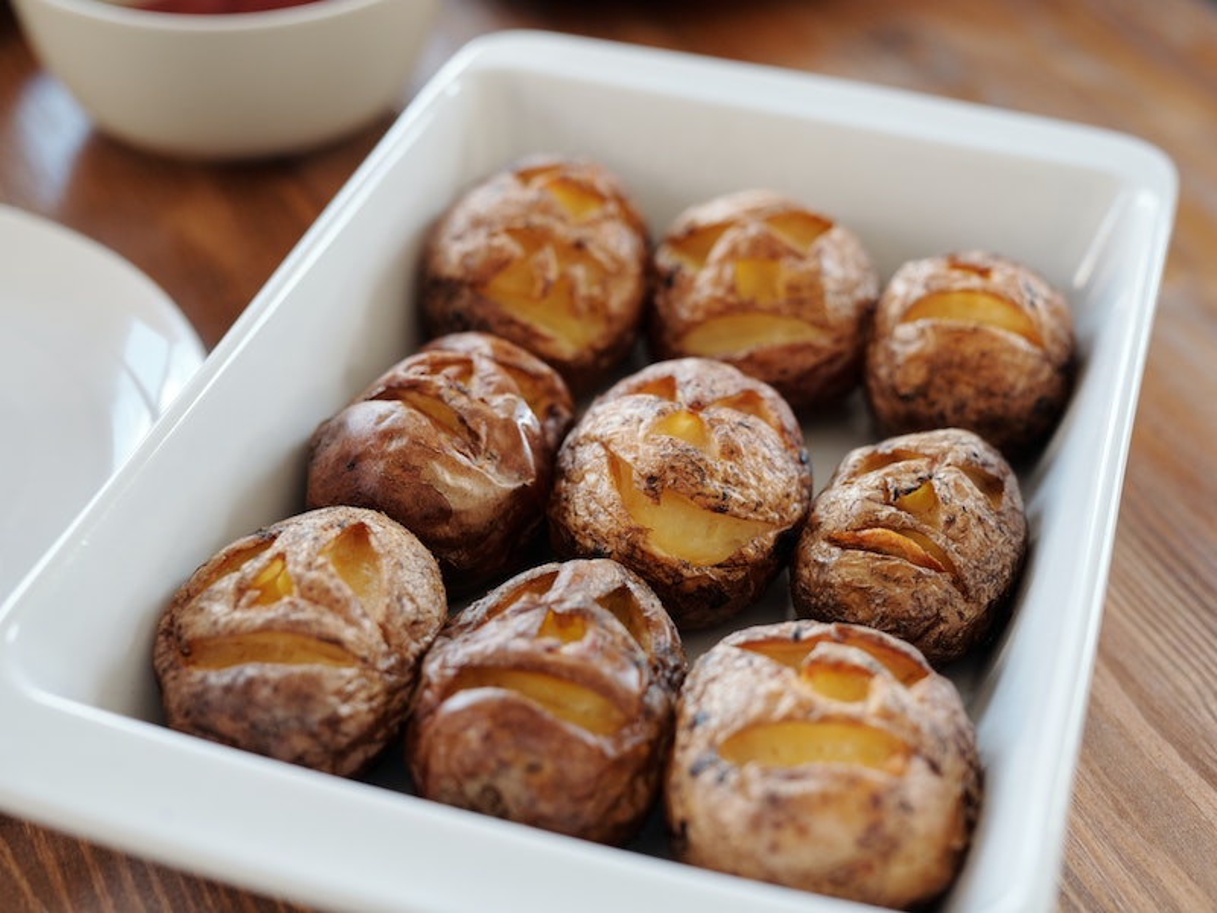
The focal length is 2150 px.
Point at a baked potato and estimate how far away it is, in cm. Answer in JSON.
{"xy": [301, 638], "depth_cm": 46.7}
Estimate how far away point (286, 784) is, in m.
0.424
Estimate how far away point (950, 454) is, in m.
0.528
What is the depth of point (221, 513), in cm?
51.1
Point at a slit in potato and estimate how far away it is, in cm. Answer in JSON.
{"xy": [816, 746], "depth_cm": 44.3}
